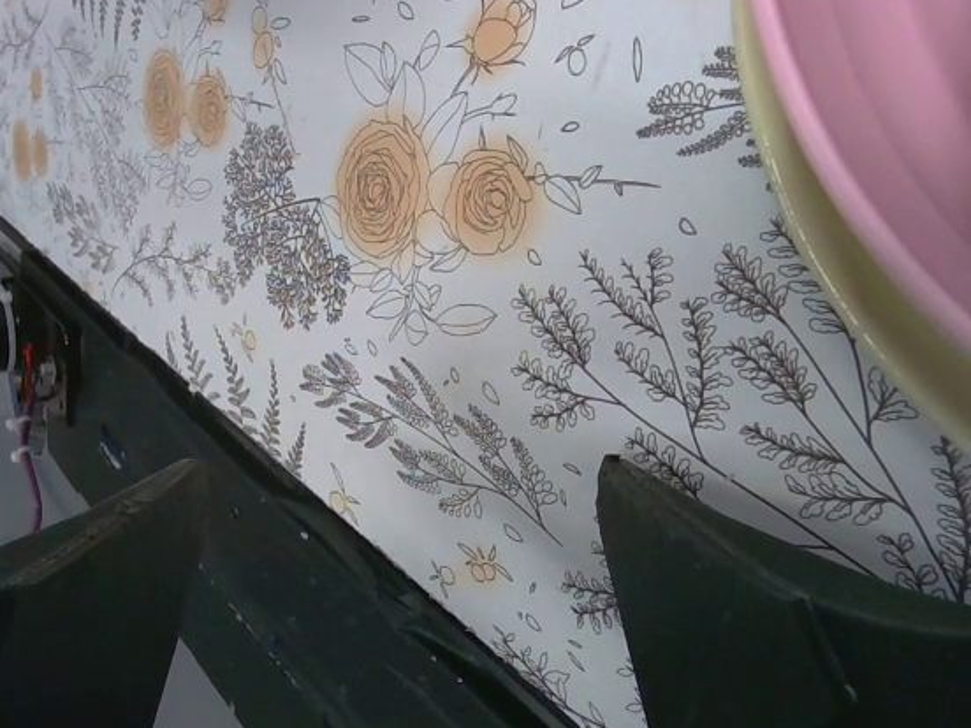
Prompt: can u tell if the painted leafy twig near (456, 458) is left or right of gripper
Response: The lateral correction needed for the painted leafy twig near (456, 458) is to the right.

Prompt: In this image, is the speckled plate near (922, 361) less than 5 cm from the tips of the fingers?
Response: Nope

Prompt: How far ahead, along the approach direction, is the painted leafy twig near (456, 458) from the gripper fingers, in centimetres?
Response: The fingertips would draw level with the painted leafy twig near (456, 458) after a forward move of 3 cm.

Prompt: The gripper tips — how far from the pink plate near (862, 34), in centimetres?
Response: The gap from the gripper tips to the pink plate near (862, 34) is around 11 cm.

